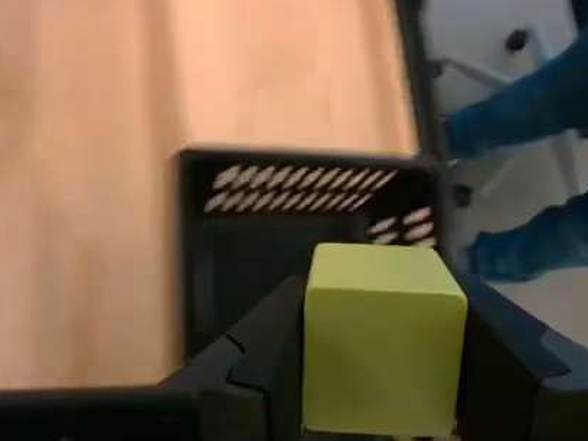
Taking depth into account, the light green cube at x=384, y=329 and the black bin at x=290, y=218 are 0.15m apart.
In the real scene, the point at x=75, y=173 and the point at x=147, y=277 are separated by 0.05m, point to point.
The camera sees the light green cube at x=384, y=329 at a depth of 0.08m.
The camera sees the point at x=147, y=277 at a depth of 0.20m.
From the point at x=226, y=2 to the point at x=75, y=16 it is 0.07m.
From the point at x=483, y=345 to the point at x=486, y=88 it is 1.44m.
